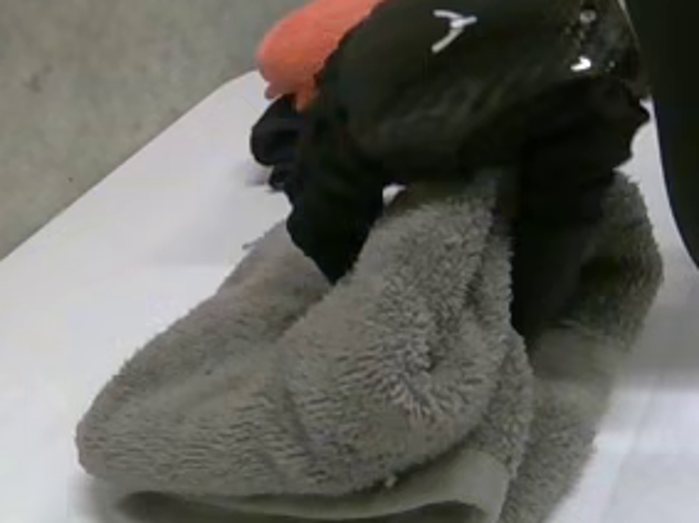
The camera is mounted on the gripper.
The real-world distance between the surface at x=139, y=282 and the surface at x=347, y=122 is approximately 13.0 in.
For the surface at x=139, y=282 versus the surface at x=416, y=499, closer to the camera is the surface at x=416, y=499.
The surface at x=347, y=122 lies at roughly 12.8 in from the camera.
